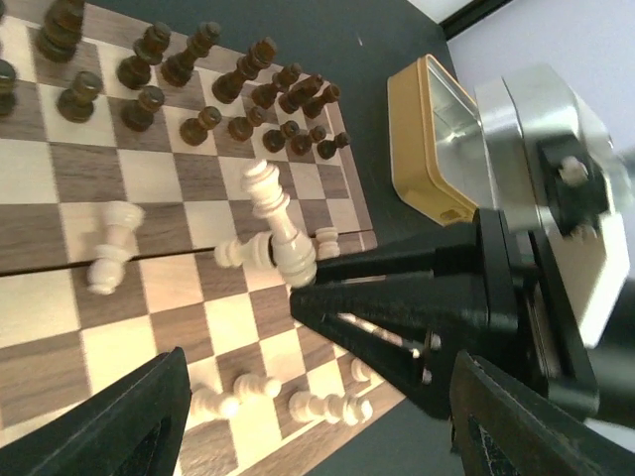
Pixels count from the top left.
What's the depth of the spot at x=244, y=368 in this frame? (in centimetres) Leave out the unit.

22.1

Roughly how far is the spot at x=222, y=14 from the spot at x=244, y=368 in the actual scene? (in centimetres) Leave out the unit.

27.7

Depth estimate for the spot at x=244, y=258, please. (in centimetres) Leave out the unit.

16.8

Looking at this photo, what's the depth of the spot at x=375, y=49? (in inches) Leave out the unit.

19.7

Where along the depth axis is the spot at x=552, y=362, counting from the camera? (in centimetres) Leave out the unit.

11.3

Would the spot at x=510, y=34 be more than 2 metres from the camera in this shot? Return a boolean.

false

